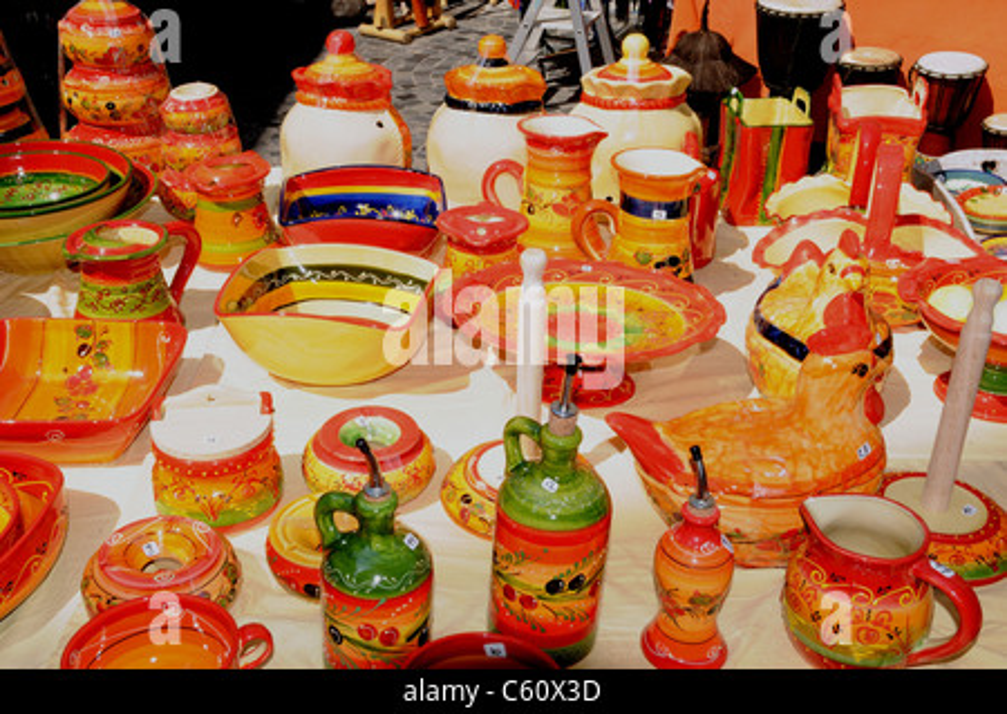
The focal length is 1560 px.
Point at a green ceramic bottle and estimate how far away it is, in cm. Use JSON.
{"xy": [549, 538], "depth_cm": 129.2}
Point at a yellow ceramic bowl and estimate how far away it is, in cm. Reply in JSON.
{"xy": [330, 312], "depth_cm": 183.0}
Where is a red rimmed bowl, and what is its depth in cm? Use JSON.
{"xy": [166, 636], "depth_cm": 130.8}
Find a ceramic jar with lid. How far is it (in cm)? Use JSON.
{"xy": [482, 121], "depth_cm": 209.6}
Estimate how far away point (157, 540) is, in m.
1.420
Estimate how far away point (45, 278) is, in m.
2.023
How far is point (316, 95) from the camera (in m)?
2.126
